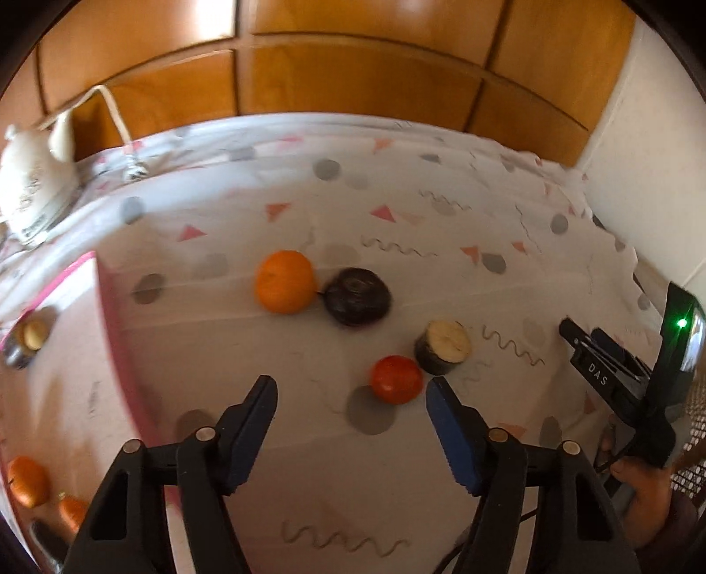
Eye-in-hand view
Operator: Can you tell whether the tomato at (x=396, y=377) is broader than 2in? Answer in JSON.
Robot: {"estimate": false}
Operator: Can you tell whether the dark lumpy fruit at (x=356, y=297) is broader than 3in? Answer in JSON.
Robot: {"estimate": false}
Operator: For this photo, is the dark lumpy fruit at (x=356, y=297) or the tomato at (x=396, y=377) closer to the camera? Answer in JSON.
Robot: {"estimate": "tomato"}
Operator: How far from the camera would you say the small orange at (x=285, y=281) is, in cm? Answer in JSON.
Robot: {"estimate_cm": 15.8}
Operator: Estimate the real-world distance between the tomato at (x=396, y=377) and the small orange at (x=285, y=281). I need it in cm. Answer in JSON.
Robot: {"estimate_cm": 8.4}
